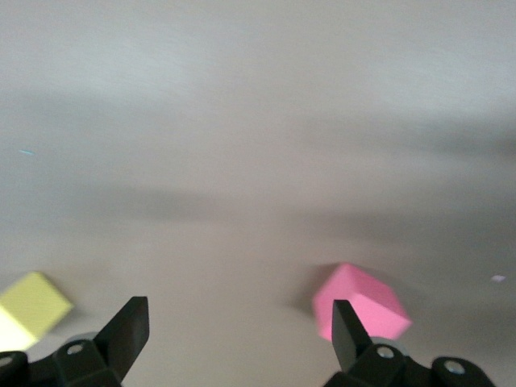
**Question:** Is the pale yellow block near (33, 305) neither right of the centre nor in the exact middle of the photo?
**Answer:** yes

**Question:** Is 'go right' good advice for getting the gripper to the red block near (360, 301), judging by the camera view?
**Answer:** yes

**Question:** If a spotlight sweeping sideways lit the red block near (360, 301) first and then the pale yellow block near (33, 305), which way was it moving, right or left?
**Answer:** left

